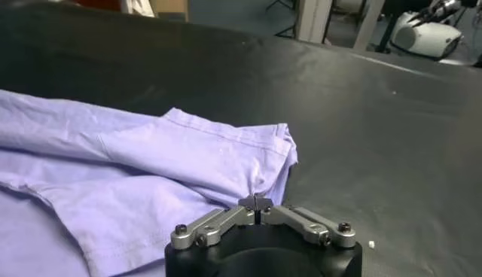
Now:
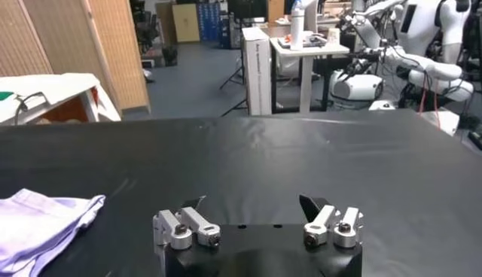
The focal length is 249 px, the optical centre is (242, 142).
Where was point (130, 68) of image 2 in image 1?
out of view
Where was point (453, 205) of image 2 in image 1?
out of view
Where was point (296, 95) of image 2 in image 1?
[350, 34]
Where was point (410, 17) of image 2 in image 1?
out of view
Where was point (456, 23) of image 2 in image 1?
out of view
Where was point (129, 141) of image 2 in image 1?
[163, 56]
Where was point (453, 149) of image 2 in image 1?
out of view
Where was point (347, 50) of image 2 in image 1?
out of view
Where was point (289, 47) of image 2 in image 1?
out of view
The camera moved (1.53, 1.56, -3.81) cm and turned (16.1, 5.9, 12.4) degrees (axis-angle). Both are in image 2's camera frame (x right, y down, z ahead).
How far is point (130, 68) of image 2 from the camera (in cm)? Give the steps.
Same point in image 1: out of view, so can't triangulate
Depth by eye: about 243.4 cm
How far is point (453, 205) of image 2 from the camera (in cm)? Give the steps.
Same point in image 1: out of view, so can't triangulate
Depth by eye: about 33.7 cm
